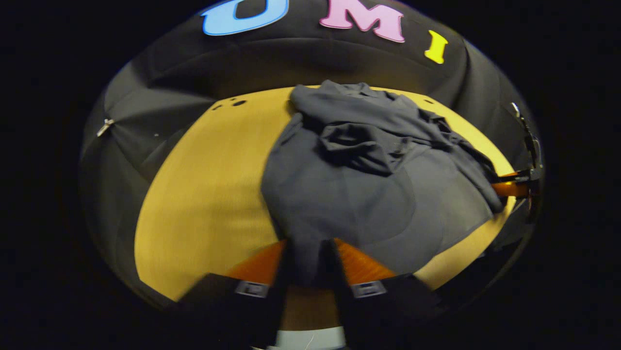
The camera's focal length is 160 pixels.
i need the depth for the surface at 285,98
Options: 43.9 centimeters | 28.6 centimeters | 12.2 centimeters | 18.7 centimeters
43.9 centimeters

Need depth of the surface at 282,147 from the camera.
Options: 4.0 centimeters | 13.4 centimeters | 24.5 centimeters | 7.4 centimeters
24.5 centimeters

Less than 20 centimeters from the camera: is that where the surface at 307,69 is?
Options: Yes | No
No

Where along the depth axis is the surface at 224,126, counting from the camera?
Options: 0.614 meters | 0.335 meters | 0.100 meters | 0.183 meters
0.335 meters

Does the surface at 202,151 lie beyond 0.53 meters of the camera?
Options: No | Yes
No

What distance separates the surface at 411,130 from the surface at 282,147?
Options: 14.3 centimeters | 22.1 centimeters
22.1 centimeters

